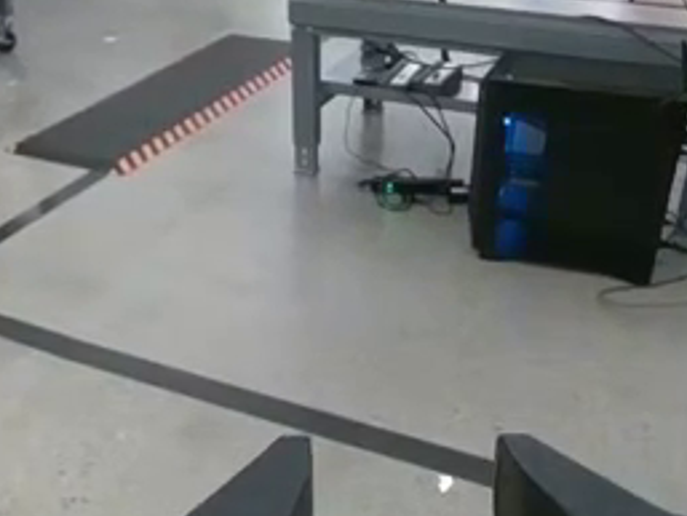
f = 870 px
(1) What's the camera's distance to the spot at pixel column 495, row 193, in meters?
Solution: 2.20 metres
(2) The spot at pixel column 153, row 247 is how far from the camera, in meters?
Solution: 2.32 metres
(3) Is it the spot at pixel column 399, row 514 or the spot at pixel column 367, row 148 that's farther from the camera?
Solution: The spot at pixel column 367, row 148
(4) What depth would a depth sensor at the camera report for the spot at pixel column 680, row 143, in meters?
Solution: 1.94 metres
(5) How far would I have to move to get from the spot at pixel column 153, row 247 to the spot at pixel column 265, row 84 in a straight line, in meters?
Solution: 1.28 metres
